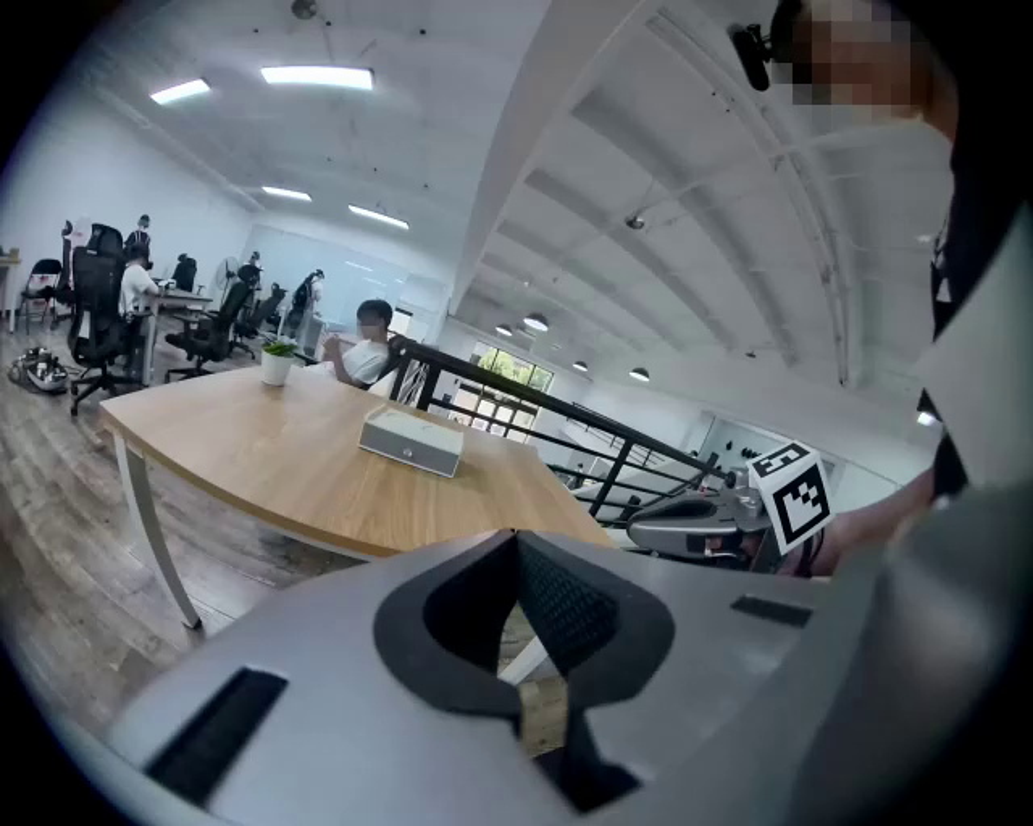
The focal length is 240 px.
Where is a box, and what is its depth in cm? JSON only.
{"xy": [410, 439], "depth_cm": 55.8}
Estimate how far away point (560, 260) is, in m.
4.367
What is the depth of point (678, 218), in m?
2.325
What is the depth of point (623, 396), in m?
6.736
